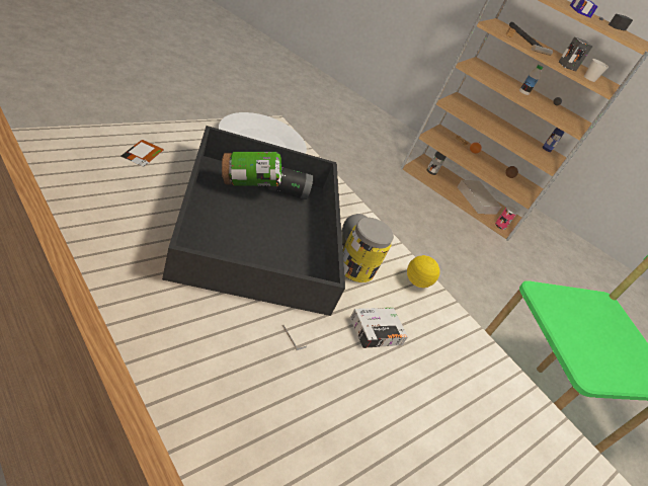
Along the optical axis, the card at (142, 153) is offset behind the box at (378, 327) by 18.4 cm.
Along the camera's viewing axis, the bottle at (294, 183) is 114.1 cm out.
Looking through the camera, the ball at (423, 271) is about 105.1 cm away.
Out of the surface at (272, 277) and the surface at (290, 142), closest to the camera is the surface at (272, 277).
Checking the surface at (243, 161) against the surface at (344, 163), the one with less depth is the surface at (243, 161).
